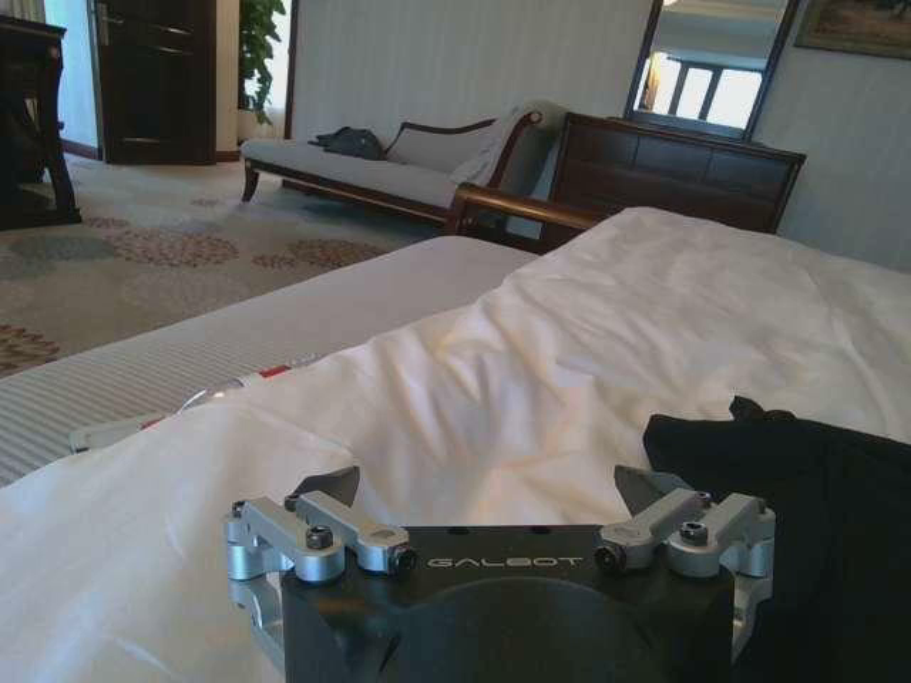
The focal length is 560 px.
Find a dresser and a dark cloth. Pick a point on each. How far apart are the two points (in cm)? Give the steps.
Dresser: at (618, 164), depth: about 276.9 cm
Dark cloth: at (827, 522), depth: about 26.1 cm
Difference in the image plane: about 116.9 cm
Depth difference = 276.9 - 26.1 = 250.8 cm
Total distance = sqrt(difference in the image plane^2 + depth difference^2) = sqrt(116.9^2 + 250.8^2) = 276.7 cm
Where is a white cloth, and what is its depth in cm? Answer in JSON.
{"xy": [494, 411], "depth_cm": 38.1}
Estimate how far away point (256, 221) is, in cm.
300.2
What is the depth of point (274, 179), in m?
4.04
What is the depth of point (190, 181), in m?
3.58
